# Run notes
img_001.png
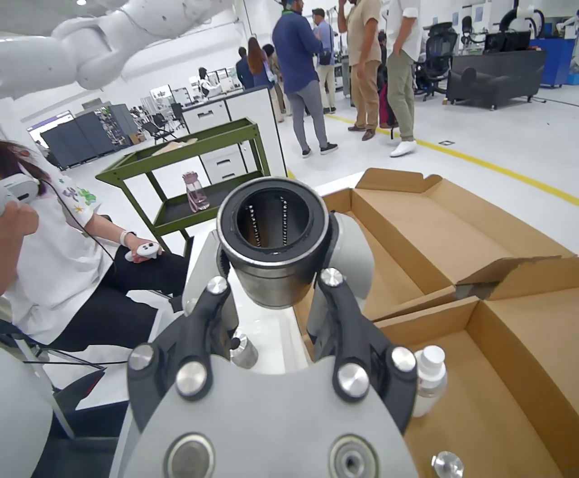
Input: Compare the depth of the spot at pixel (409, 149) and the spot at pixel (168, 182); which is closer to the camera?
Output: spot at pixel (409, 149)
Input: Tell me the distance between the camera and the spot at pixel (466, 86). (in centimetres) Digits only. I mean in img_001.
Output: 241.6
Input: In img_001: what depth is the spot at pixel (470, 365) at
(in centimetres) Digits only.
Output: 24.4
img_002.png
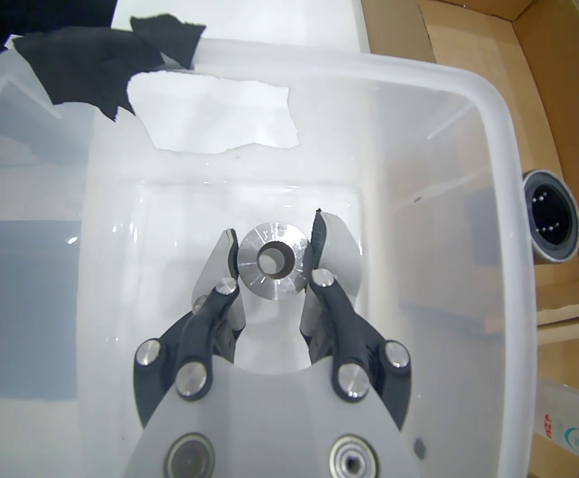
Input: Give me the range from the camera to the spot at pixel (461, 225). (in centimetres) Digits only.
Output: 8.4
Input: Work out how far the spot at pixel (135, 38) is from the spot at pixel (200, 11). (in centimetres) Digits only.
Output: 18.8
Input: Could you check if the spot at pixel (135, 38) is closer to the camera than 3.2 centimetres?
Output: no
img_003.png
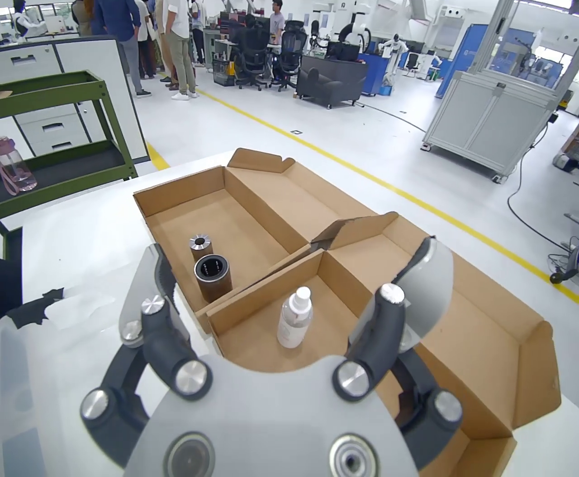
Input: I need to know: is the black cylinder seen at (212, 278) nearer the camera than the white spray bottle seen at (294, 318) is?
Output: no
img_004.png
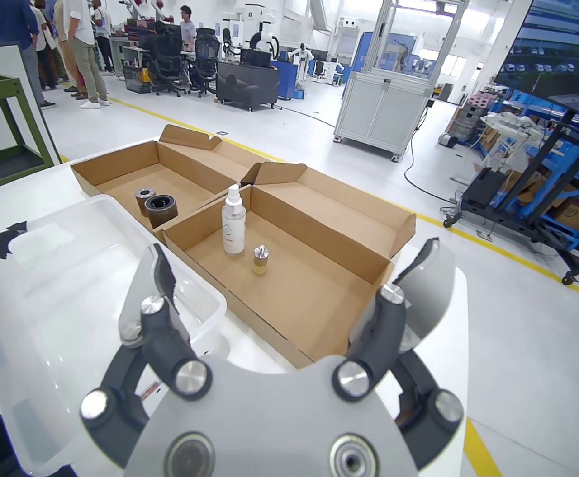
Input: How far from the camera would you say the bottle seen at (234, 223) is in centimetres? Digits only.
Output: 36.0
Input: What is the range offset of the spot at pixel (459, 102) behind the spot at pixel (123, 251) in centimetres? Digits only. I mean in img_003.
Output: 137.5
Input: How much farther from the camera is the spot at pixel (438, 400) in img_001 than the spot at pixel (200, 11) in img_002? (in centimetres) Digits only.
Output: 4.2
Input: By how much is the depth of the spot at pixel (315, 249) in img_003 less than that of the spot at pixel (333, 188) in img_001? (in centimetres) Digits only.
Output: 27.8
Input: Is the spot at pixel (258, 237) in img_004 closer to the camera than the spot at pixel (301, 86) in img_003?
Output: yes
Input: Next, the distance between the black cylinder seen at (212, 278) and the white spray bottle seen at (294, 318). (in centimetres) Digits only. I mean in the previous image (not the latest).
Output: 13.4
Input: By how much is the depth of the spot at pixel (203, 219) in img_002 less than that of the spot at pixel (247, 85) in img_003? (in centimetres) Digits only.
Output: 374.9
